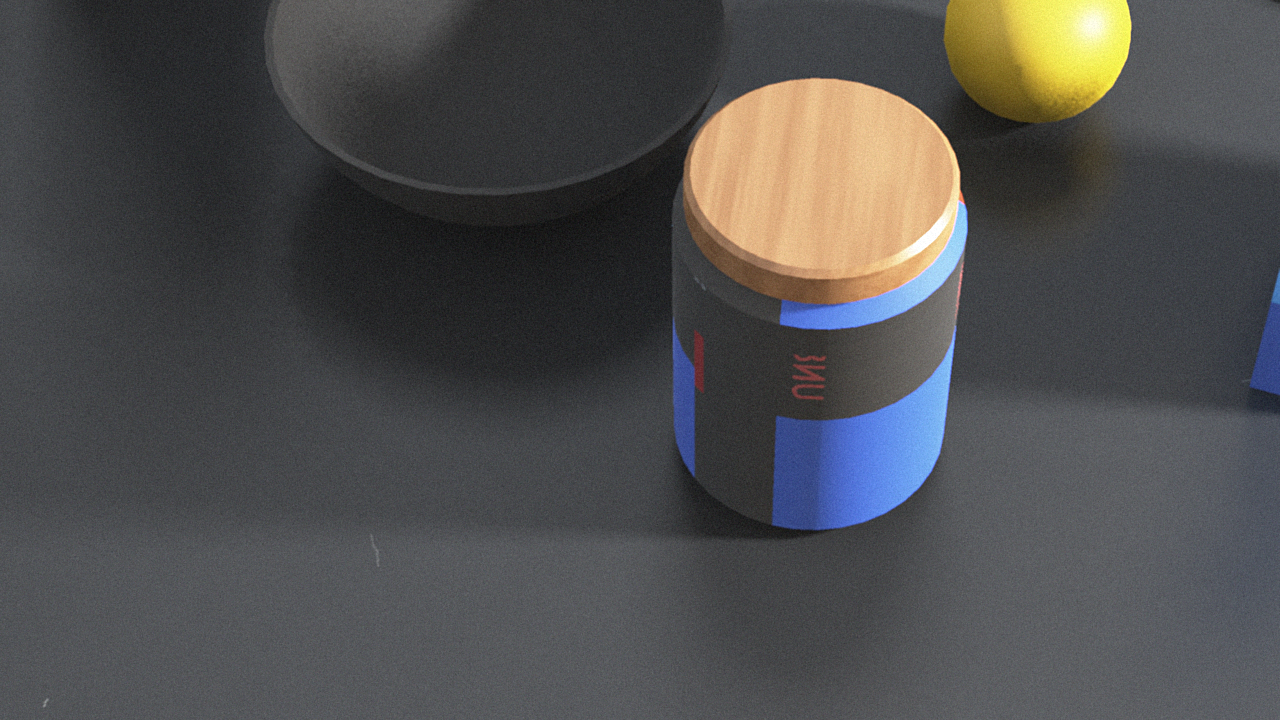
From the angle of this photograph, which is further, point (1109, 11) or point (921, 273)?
point (1109, 11)

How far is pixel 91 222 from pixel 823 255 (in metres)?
0.31

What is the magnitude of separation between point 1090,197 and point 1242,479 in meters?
0.13

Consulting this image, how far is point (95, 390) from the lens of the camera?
2.933 ft

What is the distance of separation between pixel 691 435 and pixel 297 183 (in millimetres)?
199

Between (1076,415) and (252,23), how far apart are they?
1.158 feet

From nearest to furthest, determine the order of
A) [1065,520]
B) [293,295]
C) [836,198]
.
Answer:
[836,198], [1065,520], [293,295]

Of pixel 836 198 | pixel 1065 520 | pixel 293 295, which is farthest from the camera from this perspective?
pixel 293 295

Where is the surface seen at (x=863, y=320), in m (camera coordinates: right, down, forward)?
(0.065, -0.012, 0.768)

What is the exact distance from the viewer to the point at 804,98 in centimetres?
80.0

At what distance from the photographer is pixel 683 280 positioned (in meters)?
0.79

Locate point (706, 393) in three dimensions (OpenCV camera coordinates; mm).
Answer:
(21, 10, 817)

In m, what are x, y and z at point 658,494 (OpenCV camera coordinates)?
(0.006, 0.044, 0.862)

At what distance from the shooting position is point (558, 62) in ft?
3.23

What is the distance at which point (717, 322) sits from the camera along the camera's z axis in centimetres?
78.5

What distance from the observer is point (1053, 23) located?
921 millimetres

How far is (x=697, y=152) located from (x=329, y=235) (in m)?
0.20

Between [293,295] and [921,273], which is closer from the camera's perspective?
[921,273]

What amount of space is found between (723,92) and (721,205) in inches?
8.45

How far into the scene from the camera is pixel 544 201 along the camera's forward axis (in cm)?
88.2

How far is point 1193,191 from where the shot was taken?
0.94m

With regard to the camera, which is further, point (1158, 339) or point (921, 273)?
point (1158, 339)

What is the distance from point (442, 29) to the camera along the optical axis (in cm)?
98.8
